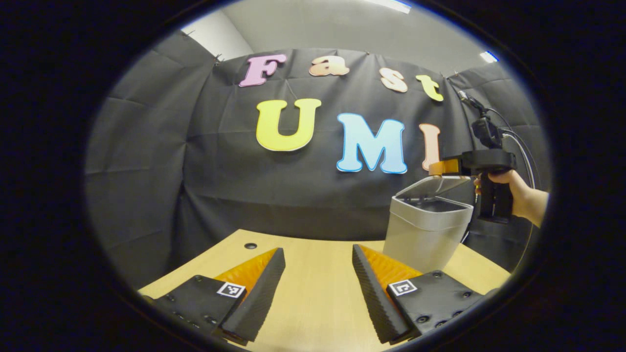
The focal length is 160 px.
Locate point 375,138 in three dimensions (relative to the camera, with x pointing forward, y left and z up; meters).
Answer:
(0.737, -0.325, 0.250)

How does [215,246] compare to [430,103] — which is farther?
[430,103]

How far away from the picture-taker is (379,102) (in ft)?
2.453

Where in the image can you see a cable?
(521, 146)

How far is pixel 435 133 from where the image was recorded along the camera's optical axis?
745 millimetres

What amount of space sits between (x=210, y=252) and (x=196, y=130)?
0.817 m

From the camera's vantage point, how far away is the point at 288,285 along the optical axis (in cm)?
37.4

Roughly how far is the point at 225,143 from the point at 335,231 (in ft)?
2.630

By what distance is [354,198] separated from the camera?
0.746m

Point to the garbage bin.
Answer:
(425, 230)

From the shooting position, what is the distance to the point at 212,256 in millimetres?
459

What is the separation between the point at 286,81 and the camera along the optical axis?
74.4cm

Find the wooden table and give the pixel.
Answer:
[313, 313]

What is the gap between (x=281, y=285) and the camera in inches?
14.55

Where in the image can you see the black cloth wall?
(146, 171)

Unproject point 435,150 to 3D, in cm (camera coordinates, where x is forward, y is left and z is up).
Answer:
(74.8, -77.4, 22.1)

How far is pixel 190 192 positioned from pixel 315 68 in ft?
3.915

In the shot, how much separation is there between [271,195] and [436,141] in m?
1.079

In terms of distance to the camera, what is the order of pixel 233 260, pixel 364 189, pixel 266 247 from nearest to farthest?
pixel 233 260 < pixel 266 247 < pixel 364 189

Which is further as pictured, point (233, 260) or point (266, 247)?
point (266, 247)

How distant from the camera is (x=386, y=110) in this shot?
2.459 feet
